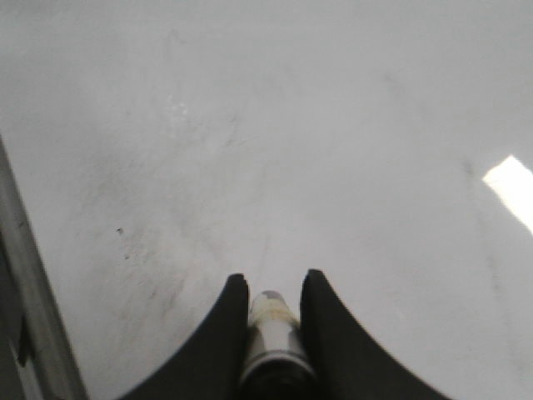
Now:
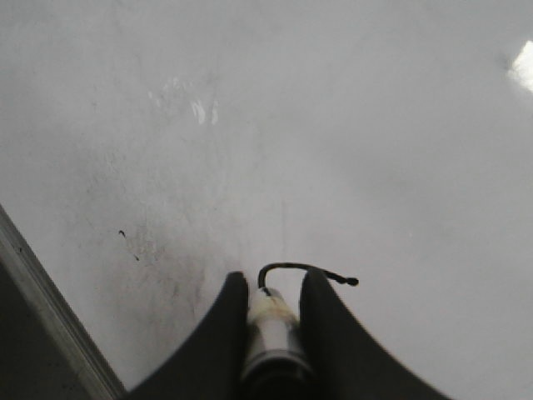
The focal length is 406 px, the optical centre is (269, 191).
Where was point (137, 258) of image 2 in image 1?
[127, 257]
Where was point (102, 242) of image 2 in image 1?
[99, 234]
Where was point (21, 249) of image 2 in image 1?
[22, 224]
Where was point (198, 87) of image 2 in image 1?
[222, 123]
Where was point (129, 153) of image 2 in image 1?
[146, 163]
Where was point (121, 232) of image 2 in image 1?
[119, 230]
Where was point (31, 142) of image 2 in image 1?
[60, 133]
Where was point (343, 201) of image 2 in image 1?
[322, 247]
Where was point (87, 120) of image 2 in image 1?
[117, 126]
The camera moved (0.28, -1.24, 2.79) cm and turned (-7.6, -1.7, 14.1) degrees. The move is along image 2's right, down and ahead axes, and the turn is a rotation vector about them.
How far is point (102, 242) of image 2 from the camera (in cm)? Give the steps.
Same point in image 1: (99, 234)
Lens distortion: small
With the camera's turn undone = (99, 234) rotated by (7.6, 1.7, -14.1) degrees = (123, 218)
Shift in y = 218 - 242 = -24 px
Pixels from centre = 218 - 191 = 27 px
Depth = (focal length * move down - pixels from centre * move ahead) / shift = (406 * (-1.24) - 27 * 2.79) / (-24) = (-503.44 - 75.33) / (-24) = -578.77 / (-24) = 24.1 cm
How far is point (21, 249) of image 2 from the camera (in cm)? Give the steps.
Same point in image 1: (22, 224)
Lens distortion: small
With the camera's turn undone = (22, 224) rotated by (7.6, 1.7, -14.1) degrees = (49, 227)
Shift in x = 49 - 21 = 28 px
Pixels from centre = 49 - 269 = -220 px
Depth = (focal length * move right - pixels from centre * move ahead) / shift = (406 * 0.28 - (-220) * 2.79) / 28 = (113.68 - (-613.8)) / 28 = 727.48 / 28 = 26.0 cm
